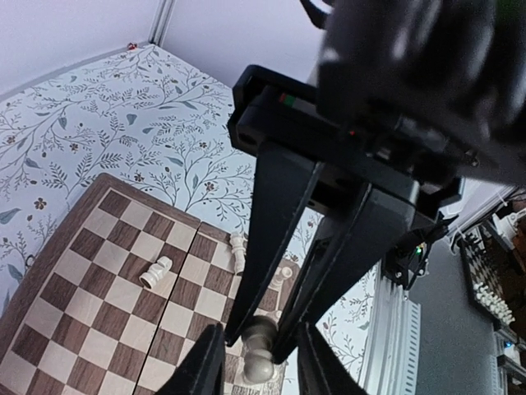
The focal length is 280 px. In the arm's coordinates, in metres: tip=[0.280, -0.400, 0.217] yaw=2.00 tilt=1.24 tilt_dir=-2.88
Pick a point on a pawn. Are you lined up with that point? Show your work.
Pawn: at (258, 362)
Where the gripper would land if lowered straight down: (257, 337)
Offset right in the picture ≈ -0.001 m
Offset up in the picture ≈ -0.010 m
Picture right, in the arm's axes = (cos(yaw), sin(yaw)) = (cos(2.00), sin(2.00)) = (-0.416, 0.909)
Picture up, in the arm's axes = (-sin(yaw), cos(yaw)) = (-0.909, -0.416)
Move = offset right · picture right + offset up · picture up = -0.001 · (-0.416, 0.909) + (-0.010) · (-0.909, -0.416) = (0.010, 0.003) m
Target = tip + move = (0.280, -0.400) + (0.010, 0.003) = (0.290, -0.397) m
Length of the move = √(0.010² + 0.003²) = 0.010 m
Lined up (within 0.02 m)? 0.010 < 0.02, so yes
